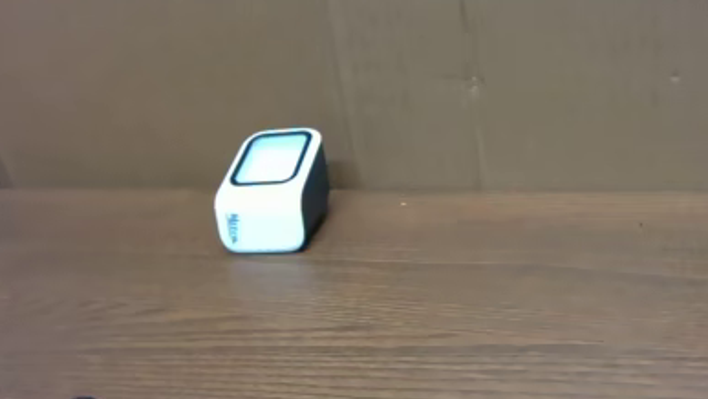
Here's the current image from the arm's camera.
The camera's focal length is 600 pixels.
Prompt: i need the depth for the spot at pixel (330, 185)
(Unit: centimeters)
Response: 73.2 centimeters

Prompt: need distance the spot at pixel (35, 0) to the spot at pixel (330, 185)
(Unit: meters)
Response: 0.455 meters

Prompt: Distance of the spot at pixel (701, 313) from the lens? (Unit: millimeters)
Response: 381 millimeters

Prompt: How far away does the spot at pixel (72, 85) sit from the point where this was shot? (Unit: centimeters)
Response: 85.6 centimeters

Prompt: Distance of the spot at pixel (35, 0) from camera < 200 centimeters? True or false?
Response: true

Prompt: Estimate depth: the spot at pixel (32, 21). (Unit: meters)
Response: 0.835 meters

